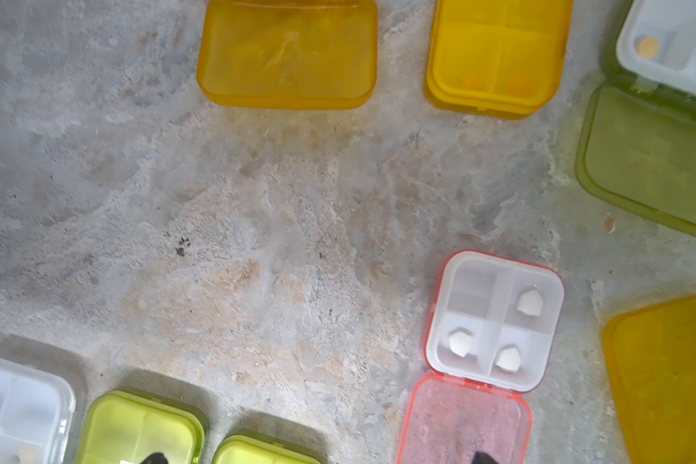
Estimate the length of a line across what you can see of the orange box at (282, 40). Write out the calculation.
Actual size ≈ 10.5 cm
Opposite edges: (202, 40), (378, 40)
Apparent size = 378 - 202 = 176 px
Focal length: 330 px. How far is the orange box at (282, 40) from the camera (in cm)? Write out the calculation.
Depth = focal length · actual size / apparent size = 330 · 10.5 / 176 = 19.7 cm
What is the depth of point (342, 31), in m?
0.198
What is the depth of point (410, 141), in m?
0.207
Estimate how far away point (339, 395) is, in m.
0.208
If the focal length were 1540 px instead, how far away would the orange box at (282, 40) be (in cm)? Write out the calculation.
Depth = focal length · actual size / apparent size = 1540 · 10.5 / 176 = 91.9 cm
